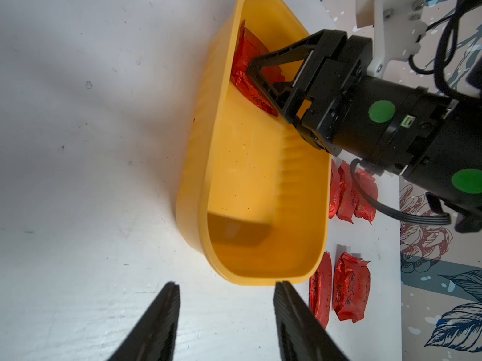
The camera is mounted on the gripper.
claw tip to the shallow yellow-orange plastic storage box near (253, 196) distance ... 150 mm
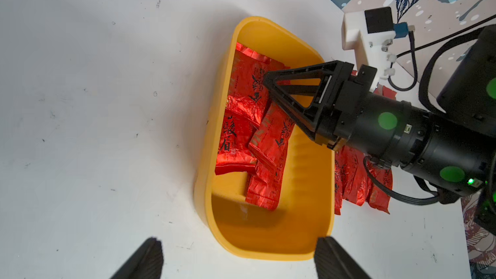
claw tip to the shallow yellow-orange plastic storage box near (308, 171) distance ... 219 mm
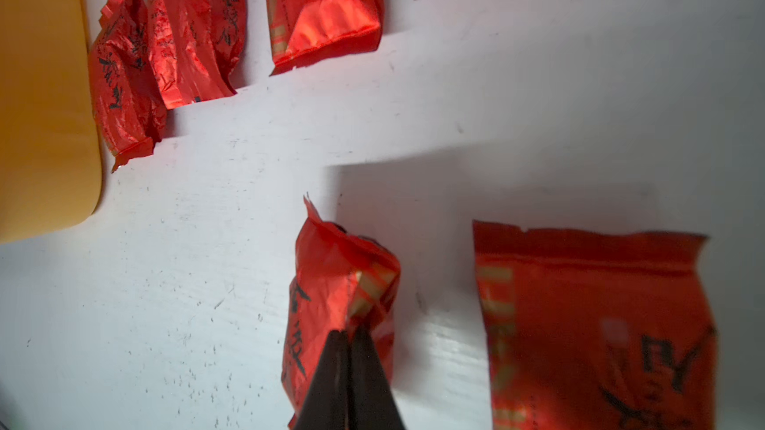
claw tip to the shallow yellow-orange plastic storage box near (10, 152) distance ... 227 mm
